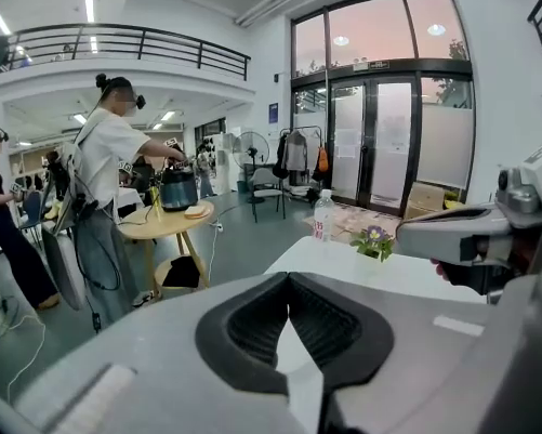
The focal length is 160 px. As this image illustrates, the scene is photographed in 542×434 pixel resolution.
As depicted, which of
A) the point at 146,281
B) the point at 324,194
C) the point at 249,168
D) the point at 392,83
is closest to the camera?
the point at 324,194

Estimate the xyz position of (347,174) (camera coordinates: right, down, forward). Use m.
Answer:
(1.484, -0.797, 2.868)

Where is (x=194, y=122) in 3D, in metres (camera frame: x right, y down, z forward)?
(-2.938, -3.422, 5.209)

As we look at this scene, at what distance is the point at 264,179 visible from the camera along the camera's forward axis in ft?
8.377

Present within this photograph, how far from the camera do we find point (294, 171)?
12.593ft

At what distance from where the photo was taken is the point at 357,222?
2.345 metres

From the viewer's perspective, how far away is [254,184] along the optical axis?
2.517 meters

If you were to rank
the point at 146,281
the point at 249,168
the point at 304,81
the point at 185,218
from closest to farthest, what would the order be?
the point at 185,218 → the point at 146,281 → the point at 304,81 → the point at 249,168

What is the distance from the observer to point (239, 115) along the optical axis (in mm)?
4005

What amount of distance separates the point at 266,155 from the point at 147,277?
3.335 metres

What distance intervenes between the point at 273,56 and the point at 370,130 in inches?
109.94

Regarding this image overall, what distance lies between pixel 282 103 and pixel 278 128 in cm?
55.9

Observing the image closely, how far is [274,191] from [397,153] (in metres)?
2.176

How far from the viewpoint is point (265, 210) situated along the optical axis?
9.548 ft

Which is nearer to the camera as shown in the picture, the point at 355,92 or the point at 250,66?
the point at 355,92

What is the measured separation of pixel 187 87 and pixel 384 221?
170.50 inches

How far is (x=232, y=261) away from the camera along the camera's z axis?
164.2 centimetres

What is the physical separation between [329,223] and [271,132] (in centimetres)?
358.4

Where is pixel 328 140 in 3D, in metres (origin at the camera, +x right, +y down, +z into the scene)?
(1.129, -1.511, 2.870)

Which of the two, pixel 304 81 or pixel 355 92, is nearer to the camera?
pixel 355 92

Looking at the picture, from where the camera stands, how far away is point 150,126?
4.602 m

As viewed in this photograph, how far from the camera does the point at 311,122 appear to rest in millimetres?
3033

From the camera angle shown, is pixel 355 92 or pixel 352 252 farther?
pixel 355 92
